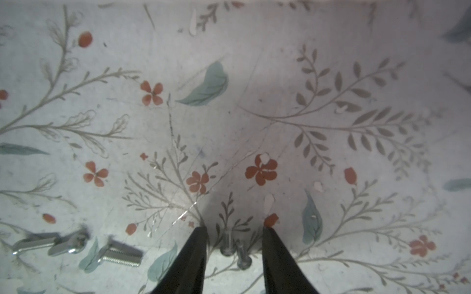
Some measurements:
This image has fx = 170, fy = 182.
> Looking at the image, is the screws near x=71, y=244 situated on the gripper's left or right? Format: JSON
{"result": "left"}
